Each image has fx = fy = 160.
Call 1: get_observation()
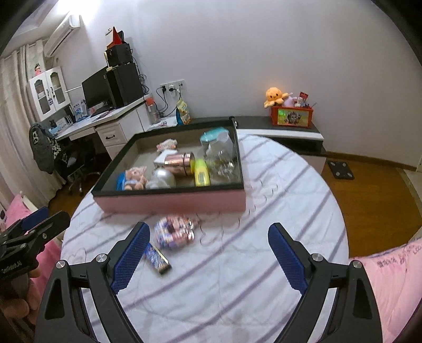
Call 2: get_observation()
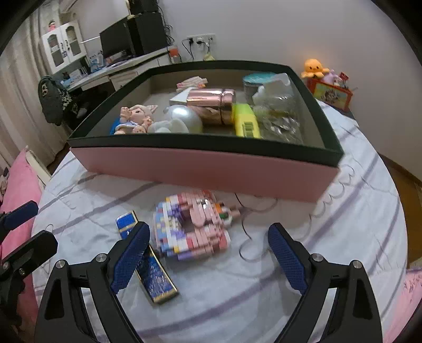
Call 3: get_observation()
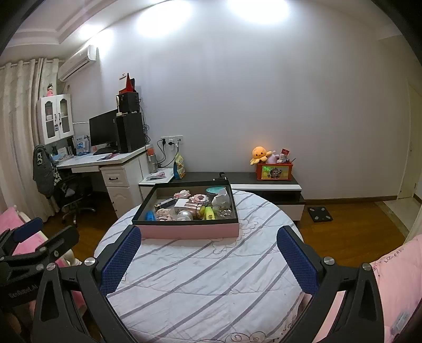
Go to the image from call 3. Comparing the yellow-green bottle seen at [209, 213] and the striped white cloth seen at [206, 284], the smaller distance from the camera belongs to the striped white cloth.
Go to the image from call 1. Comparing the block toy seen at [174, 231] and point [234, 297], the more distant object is the block toy seen at [174, 231].
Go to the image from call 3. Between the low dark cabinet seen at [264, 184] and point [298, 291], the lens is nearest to point [298, 291].
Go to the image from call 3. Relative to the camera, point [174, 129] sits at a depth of 1.572 meters.
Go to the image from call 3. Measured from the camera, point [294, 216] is 1.290 meters away.
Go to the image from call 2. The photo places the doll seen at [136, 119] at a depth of 0.171 meters.
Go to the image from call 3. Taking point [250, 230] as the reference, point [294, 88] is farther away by 0.792 meters.
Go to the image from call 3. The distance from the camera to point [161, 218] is 0.421 meters.
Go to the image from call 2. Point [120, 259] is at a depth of 0.068 meters.
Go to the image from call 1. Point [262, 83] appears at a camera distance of 1.103 meters.
